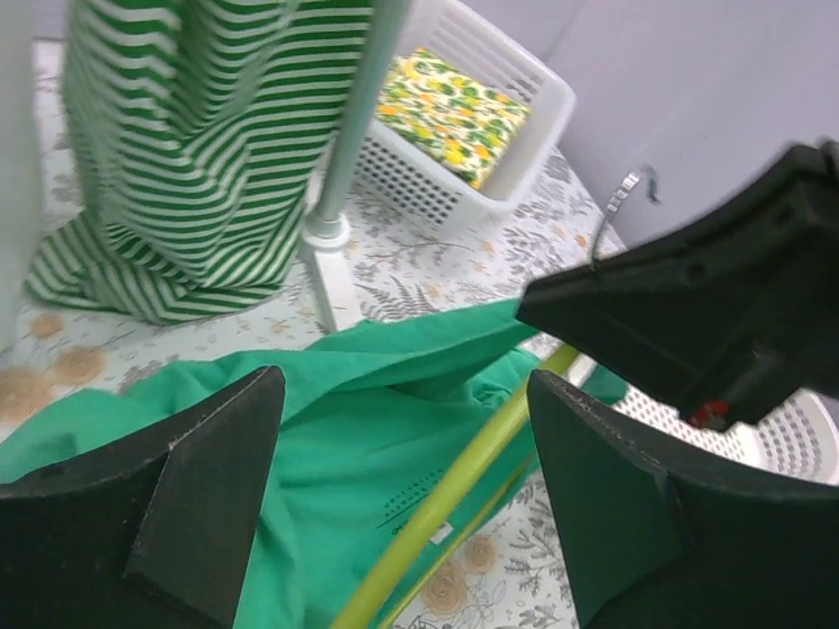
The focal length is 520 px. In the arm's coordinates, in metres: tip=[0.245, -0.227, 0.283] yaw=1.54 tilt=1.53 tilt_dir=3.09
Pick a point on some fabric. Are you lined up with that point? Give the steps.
Fabric: pixel (205, 104)
Where the gripper would land if lowered vertically: (236, 560)
Offset right in the picture ~ -0.091 m
Offset up in the picture ~ 0.189 m
Picture right, in the arm's axes = (cos(yaw), sin(yaw)) = (cos(1.54), sin(1.54)) = (0.031, 1.000)
Picture up, in the arm's axes = (-sin(yaw), cos(yaw)) = (-1.000, 0.031)
Move = offset right * picture right + offset up * picture up = -0.091 * (0.031, 1.000) + 0.189 * (-1.000, 0.031) = (-0.192, -0.085) m
Goal = tip + move = (0.245, -0.227) + (-0.192, -0.085) = (0.053, -0.312) m
Distance to move = sqrt((-0.192)**2 + (-0.085)**2) = 0.210 m
Lined up (within 0.02 m)? 0.210 >= 0.02, so no
